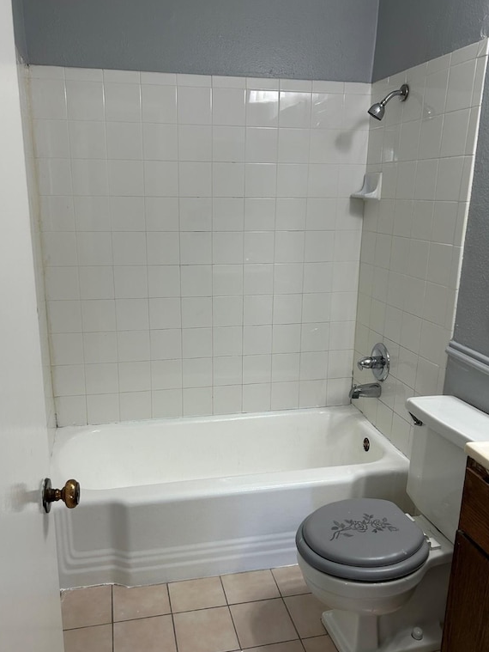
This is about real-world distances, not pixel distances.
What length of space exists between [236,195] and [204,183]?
0.49ft

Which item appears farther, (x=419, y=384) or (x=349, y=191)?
(x=349, y=191)

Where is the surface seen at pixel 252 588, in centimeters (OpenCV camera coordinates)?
(3, 98, 199)

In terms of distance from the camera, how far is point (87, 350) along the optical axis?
2426 millimetres

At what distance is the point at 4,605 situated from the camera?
0.67 m

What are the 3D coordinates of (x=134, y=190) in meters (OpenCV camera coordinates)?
(-0.47, -0.58, 2.30)

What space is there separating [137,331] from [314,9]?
5.14ft

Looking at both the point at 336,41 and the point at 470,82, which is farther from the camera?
the point at 336,41

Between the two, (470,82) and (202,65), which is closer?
(470,82)

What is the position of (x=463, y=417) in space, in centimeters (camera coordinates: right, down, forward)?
(68, 29, 168)

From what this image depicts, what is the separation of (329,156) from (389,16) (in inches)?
23.1

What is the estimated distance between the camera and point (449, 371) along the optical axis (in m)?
1.89

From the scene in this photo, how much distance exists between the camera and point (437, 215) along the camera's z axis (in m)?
1.93

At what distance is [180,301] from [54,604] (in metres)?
1.56

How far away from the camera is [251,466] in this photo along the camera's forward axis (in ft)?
8.53

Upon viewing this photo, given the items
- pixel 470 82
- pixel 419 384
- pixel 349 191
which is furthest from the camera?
pixel 349 191

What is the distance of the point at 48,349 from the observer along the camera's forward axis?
7.76ft

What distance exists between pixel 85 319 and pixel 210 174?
845 mm

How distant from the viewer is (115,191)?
2.29 meters

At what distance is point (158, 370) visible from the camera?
251cm

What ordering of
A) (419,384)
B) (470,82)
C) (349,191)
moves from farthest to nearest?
(349,191) > (419,384) > (470,82)

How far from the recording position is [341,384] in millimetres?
2730

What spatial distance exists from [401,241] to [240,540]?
4.41 ft
